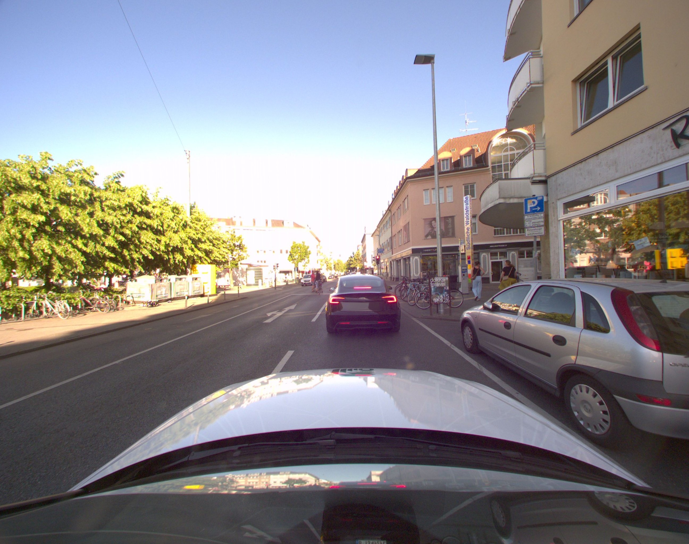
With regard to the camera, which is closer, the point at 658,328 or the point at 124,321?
the point at 658,328

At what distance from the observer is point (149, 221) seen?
1467 centimetres

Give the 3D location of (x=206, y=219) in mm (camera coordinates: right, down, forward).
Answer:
(-11127, -3935, 20034)

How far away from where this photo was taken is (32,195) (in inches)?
396

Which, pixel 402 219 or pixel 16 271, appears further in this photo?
pixel 402 219

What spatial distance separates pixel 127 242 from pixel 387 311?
15.3 meters

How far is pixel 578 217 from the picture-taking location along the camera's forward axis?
827 cm

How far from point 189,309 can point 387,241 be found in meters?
36.1

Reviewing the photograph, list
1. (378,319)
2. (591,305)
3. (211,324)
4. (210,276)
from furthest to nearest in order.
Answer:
(210,276) → (211,324) → (378,319) → (591,305)

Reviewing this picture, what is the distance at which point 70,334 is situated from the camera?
7676mm

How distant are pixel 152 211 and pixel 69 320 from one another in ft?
25.0

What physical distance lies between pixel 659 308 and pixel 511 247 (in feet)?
83.5

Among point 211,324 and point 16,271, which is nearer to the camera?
point 211,324

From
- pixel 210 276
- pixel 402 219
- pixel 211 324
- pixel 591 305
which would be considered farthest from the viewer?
pixel 402 219

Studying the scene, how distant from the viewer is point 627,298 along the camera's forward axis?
8.67ft

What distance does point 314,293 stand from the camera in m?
18.9

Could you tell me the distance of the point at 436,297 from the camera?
8.56 meters

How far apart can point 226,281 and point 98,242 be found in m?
23.6

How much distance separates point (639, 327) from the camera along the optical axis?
2.14m

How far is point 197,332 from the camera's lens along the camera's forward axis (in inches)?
283

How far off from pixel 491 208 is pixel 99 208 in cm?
1755

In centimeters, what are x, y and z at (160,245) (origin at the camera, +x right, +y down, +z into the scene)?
(-1167, -153, 1594)

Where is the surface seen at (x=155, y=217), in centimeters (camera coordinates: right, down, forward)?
(-1165, -313, 1549)
